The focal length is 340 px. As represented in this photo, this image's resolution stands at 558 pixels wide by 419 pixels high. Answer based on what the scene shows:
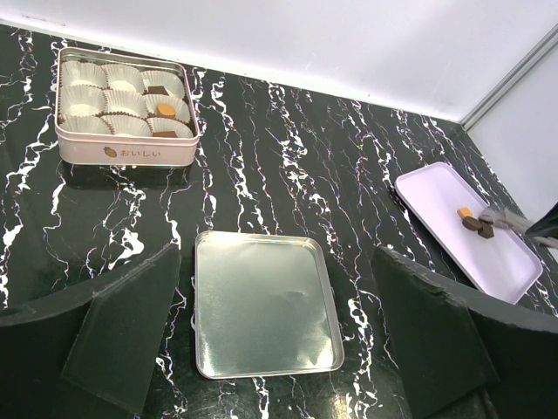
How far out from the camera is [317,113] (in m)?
0.740

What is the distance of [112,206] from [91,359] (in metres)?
0.401

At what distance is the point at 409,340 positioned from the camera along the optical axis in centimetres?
11.0

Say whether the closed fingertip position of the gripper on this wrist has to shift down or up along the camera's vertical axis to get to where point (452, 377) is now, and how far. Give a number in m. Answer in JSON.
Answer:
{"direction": "down", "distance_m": 0.021}

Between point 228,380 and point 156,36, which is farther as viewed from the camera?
point 156,36

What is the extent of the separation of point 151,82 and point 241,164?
20.4 centimetres

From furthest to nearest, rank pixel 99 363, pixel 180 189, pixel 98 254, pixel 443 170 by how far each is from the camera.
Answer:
pixel 443 170 > pixel 180 189 > pixel 98 254 > pixel 99 363

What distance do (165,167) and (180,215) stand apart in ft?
0.288

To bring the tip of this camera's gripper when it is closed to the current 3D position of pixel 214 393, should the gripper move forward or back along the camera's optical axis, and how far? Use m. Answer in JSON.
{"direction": "forward", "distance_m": 0.209}

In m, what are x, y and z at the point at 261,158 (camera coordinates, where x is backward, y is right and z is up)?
(-0.593, -0.033, 0.094)

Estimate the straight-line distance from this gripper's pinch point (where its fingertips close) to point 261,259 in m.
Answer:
0.328

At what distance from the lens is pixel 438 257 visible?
2.004ft

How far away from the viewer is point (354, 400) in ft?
1.338

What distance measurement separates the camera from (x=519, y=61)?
0.866 metres

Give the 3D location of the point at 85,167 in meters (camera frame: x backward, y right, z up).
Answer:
(-0.458, -0.265, 0.062)

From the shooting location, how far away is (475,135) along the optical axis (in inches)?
38.81

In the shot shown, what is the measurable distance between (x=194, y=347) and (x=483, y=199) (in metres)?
0.724

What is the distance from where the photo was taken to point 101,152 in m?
0.450

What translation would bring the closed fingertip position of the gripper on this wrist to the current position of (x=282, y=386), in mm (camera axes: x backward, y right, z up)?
(-238, 5, -180)

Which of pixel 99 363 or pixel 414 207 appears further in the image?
pixel 414 207

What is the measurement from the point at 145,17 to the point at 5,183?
0.392m

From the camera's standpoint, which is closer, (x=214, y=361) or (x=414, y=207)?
(x=214, y=361)

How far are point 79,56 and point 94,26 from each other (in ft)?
0.439

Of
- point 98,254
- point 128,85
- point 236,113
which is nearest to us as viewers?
point 98,254

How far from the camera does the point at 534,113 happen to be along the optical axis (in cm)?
85.1

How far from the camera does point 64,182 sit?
1.426 feet

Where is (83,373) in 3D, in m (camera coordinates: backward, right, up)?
(-0.077, -0.045, -0.037)
